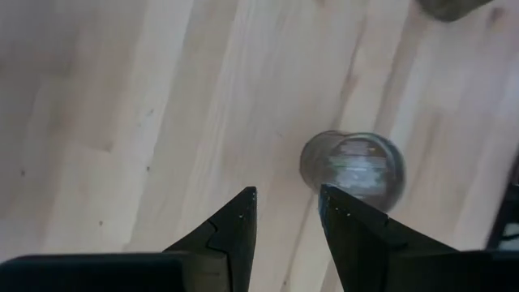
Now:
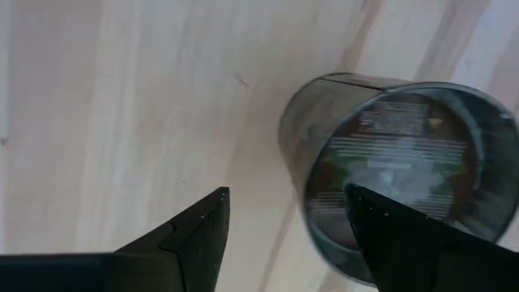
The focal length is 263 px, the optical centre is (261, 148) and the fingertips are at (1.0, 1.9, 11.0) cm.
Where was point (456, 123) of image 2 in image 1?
[380, 149]
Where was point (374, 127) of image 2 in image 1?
[347, 152]
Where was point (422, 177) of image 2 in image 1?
[371, 174]
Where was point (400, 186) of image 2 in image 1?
[362, 179]
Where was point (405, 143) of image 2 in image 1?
[361, 159]
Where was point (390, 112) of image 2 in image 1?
[353, 145]
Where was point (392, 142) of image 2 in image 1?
[356, 158]
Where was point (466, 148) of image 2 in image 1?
[386, 160]
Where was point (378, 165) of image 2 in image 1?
[351, 169]
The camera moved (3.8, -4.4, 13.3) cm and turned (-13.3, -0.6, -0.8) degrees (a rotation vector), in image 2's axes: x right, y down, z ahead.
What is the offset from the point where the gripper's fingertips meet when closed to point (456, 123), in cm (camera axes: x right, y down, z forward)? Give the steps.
Match in image 1: (380, 149)
Lens distortion: small
With the camera's turn undone = (380, 149) rotated by (13.3, 0.6, 0.8) degrees = (387, 88)
Disparity in x = 387 − 456 = -69 px
Pixels from centre = 387 − 261 = 126 px
Depth = (focal length × move right − pixels from centre × move ahead) / disparity = (263 × 3.8 − 126 × 13.3) / (-69) = (999.4 − 1675.8) / (-69) = -676.4 / (-69) = 9.8 cm
Right of the camera = (x − centre x) × depth / focal length = (456 − 261) × 9.8 / 263 = 7.3 cm
Down from the camera = (y − centre y) × depth / focal length = (123 − 148) × 9.8 / 263 = -0.9 cm
Offset = (right, down, depth) − fingertips = (7.3, -0.9, 9.8) − (1.0, 1.9, 11.0) = (6.3, -2.8, -1.2) cm
If I closed now, would that point be between the fingertips? no
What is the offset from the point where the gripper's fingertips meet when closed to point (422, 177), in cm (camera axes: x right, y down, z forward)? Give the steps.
Match in image 1: (371, 174)
Lens distortion: small
With the camera's turn undone = (371, 174) rotated by (13.3, 0.6, 0.8) degrees = (375, 114)
Disparity in y = 114 − 177 = -63 px
Pixels from centre = 114 − 148 = -34 px
Depth = (focal length × move down − pixels from centre × move ahead) / disparity = (263 × (-4.4) − (-34) × 13.3) / (-63) = (-1157.2 − (-452.2)) / (-63) = -705 / (-63) = 11.2 cm
Right of the camera = (x − centre x) × depth / focal length = (422 − 261) × 11.2 / 263 = 6.9 cm
Down from the camera = (y − centre y) × depth / focal length = (177 − 148) × 11.2 / 263 = 1.2 cm
Offset = (right, down, depth) − fingertips = (6.9, 1.2, 11.2) − (1.0, 1.9, 11.0) = (5.9, -0.7, 0.2) cm
If I closed now, would that point be between the fingertips? no
